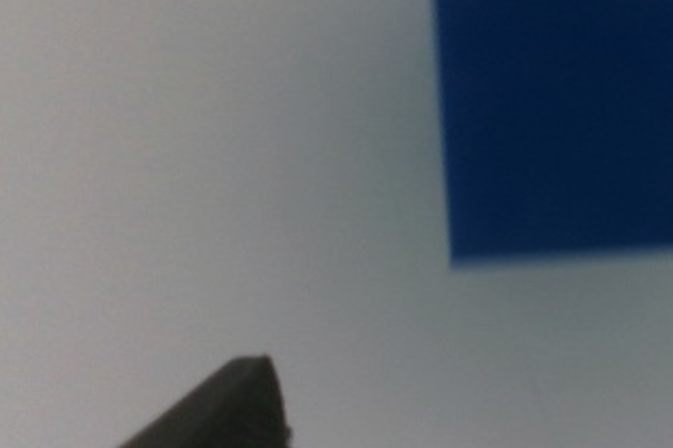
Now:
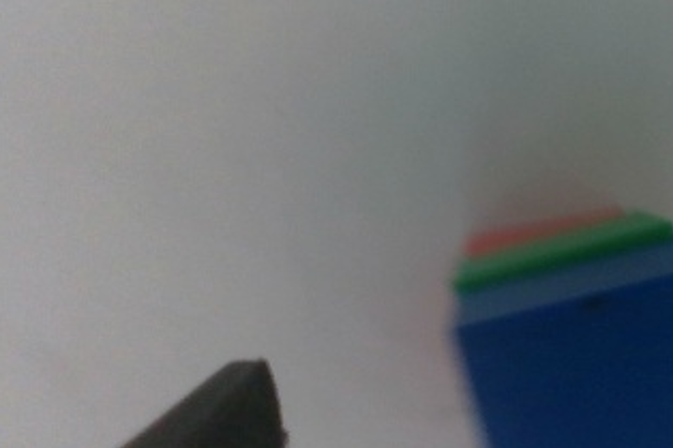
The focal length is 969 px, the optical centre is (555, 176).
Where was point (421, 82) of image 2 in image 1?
out of view
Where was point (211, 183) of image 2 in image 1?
out of view
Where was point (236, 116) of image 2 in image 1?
out of view
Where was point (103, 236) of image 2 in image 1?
out of view
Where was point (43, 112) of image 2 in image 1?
out of view
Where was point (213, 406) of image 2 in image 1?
on the gripper
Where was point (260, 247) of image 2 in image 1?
out of view
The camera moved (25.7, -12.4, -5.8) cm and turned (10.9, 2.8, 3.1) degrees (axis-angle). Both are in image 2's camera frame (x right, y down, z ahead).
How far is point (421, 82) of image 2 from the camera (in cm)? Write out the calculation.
Match in image 1: out of view, so can't triangulate
Depth by eye ≈ 29.1 cm
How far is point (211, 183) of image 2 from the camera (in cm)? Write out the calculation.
Match in image 1: out of view, so can't triangulate
Depth by eye ≈ 28.3 cm
